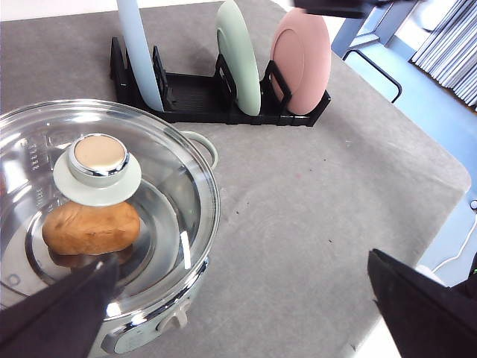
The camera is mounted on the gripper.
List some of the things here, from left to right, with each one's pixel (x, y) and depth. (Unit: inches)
1. brown bread roll: [73, 228], 13.3 in
2. glass pot lid: [176, 201], 17.3 in
3. black dish rack: [185, 98], 25.5 in
4. pink plate: [301, 49], 23.5 in

